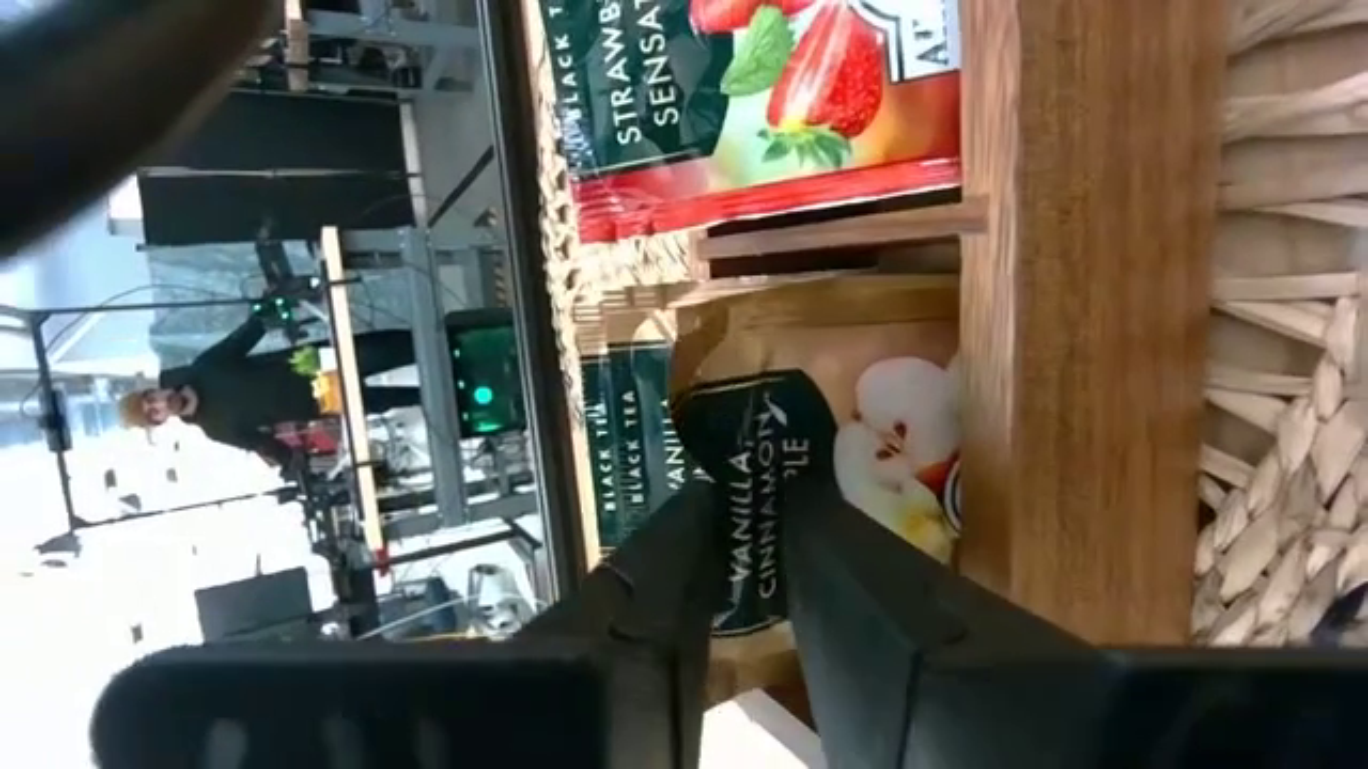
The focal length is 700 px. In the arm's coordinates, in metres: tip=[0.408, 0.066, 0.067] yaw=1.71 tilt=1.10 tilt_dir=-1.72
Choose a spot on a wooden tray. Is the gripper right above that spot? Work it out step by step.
Wooden tray: pixel (1091, 321)
Spot straight below the gripper: (1028, 468)
Error right in the picture ~ 0.028 m
Error up in the picture ~ 0.030 m
Picture right, in the arm's axes = (cos(yaw), sin(yaw)) = (cos(1.71), sin(1.71)) = (-0.139, 0.990)
Picture up, in the arm's axes = (-sin(yaw), cos(yaw)) = (-0.990, -0.139)
Move = error right * picture right + error up * picture up = 0.028 * (-0.139, 0.990) + 0.030 * (-0.990, -0.139) = (-0.034, 0.024) m
Target = tip + move = (0.408, 0.066) + (-0.034, 0.024) = (0.374, 0.090) m
Length of the move = sqrt((-0.034)**2 + 0.024**2) = 0.042 m
Lined up (within 0.02 m)? 0.042 >= 0.02, so no
